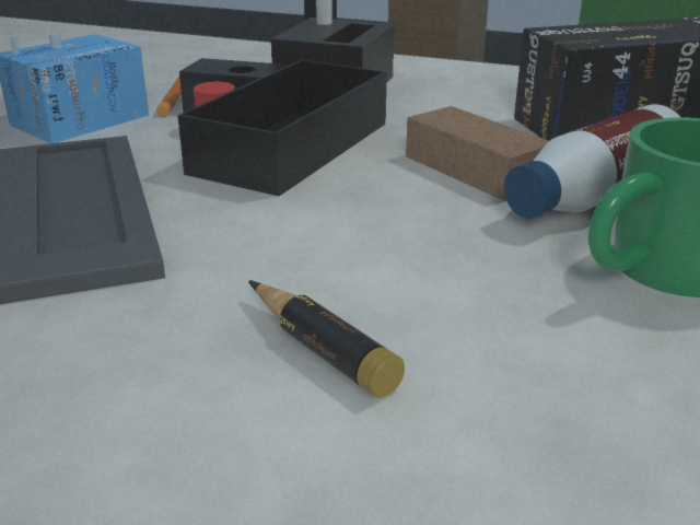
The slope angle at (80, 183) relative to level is 0°.
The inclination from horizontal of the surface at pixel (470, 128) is 0°.
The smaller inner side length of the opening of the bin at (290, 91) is 0.07 metres.
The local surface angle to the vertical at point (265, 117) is 0°.
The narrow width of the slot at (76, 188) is 0.04 metres.
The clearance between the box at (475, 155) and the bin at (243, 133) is 0.04 metres.
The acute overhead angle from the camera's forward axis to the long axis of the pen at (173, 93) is 0°.
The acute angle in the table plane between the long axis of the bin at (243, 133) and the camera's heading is 28°.
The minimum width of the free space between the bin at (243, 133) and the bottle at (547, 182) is 0.13 metres.
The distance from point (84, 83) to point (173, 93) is 0.09 metres.
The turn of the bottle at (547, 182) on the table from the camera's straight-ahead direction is 50°.
